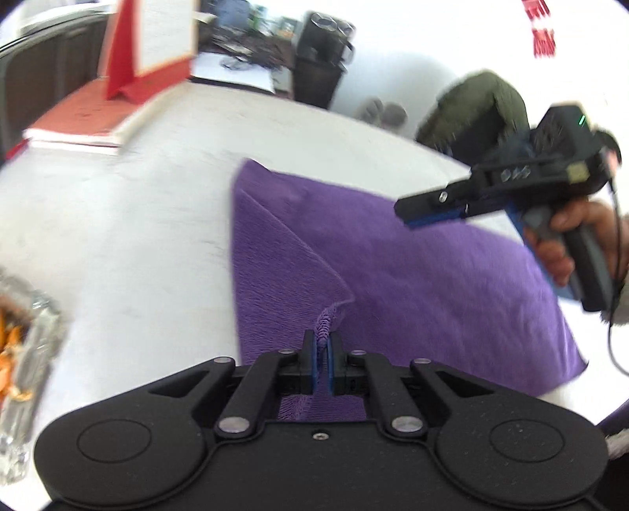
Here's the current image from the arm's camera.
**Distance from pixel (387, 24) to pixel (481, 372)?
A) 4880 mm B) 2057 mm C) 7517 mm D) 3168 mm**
B

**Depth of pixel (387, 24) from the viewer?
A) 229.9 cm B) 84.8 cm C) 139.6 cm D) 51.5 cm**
C

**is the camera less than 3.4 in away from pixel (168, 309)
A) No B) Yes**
A

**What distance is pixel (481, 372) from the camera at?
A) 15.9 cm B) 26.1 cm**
B

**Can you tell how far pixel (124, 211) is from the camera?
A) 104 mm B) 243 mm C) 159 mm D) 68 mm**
B

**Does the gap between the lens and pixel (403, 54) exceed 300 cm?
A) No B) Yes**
A

